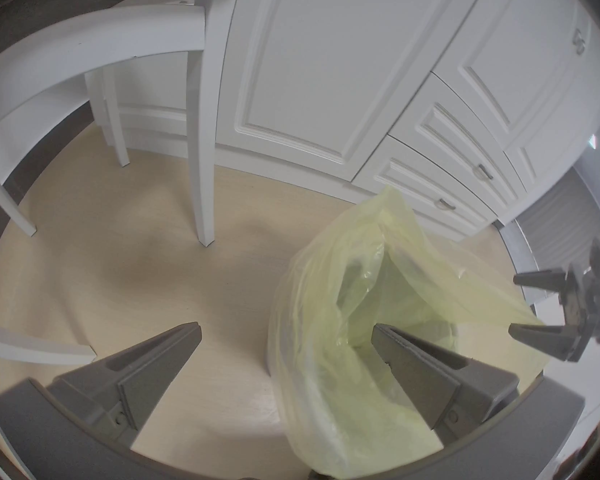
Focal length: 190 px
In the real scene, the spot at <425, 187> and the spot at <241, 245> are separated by 59.0 cm, point to point.
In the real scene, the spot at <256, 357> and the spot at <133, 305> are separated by 25.1 cm, point to point.
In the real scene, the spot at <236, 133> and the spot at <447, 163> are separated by 59.8 cm, point to point.
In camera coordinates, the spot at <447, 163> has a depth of 45.0 cm.
